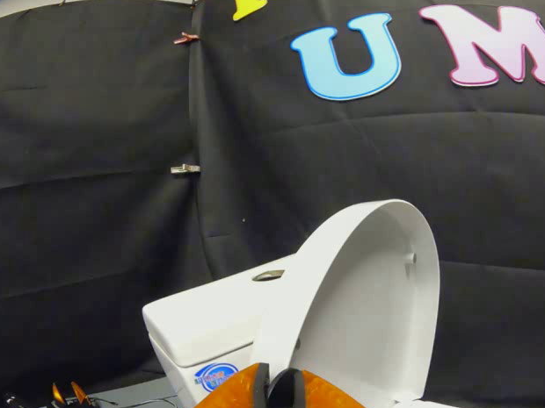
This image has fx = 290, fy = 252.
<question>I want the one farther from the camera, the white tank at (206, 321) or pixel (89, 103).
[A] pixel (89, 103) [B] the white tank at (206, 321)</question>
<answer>A</answer>
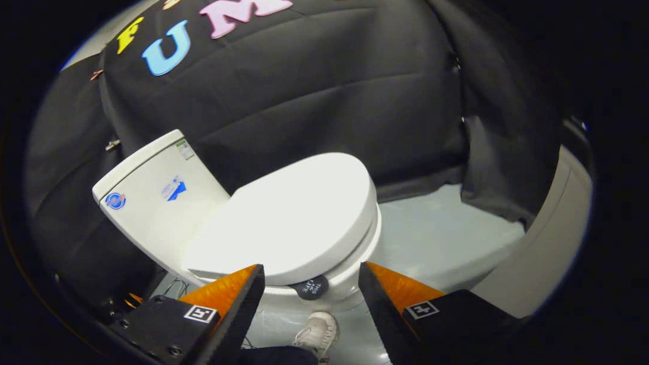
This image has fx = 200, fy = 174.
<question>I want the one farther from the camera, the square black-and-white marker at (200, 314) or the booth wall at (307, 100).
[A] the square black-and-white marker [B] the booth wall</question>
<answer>B</answer>
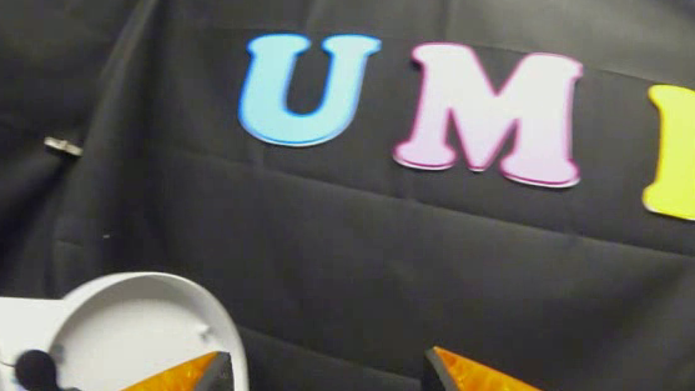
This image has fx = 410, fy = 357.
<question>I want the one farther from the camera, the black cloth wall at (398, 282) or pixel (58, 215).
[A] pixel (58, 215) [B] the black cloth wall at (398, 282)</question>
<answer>A</answer>
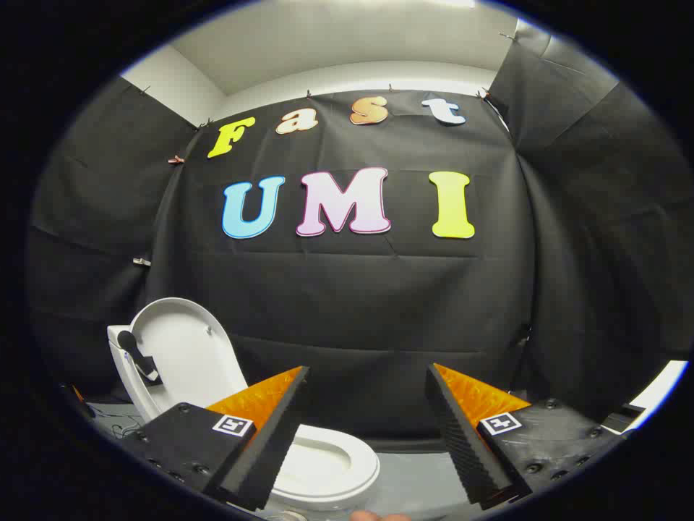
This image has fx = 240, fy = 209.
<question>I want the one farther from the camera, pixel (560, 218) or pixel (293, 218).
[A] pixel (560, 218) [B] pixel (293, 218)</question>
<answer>B</answer>
